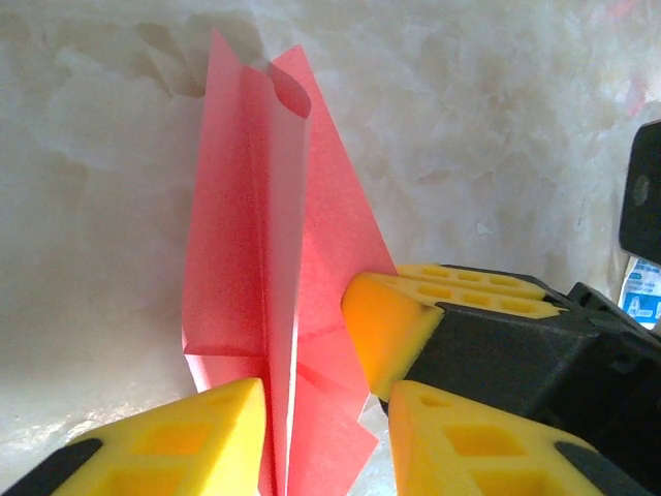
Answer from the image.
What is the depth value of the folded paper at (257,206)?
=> About 13.6 cm
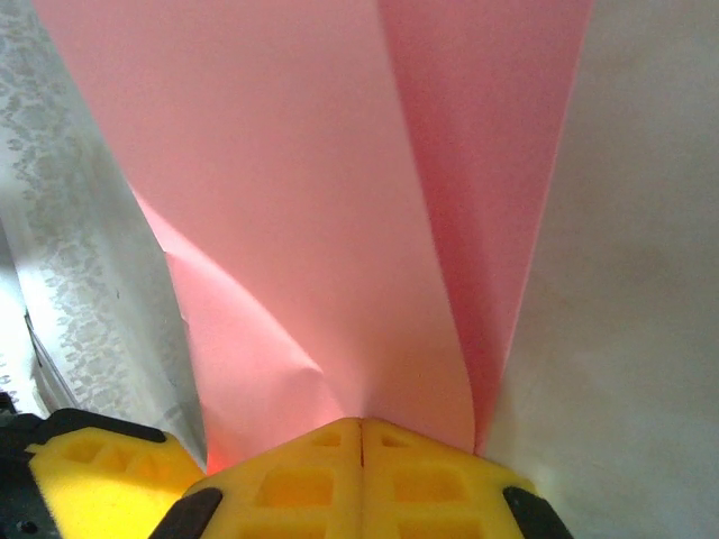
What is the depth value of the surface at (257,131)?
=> About 8.8 cm
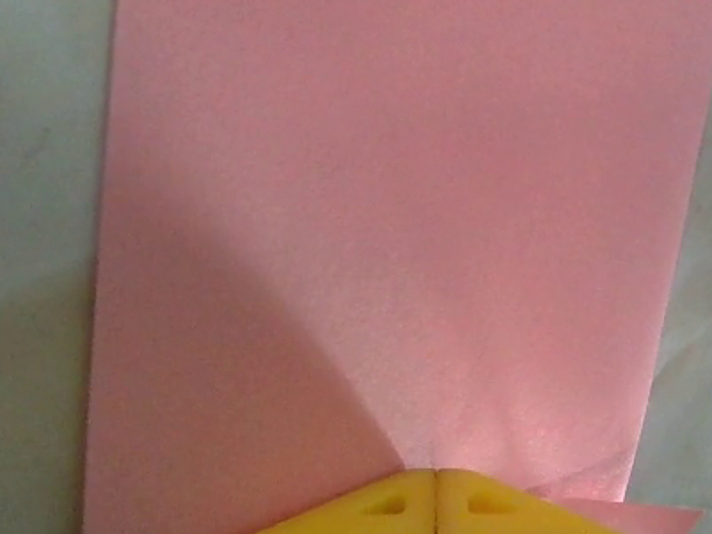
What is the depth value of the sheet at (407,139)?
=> About 8.0 cm
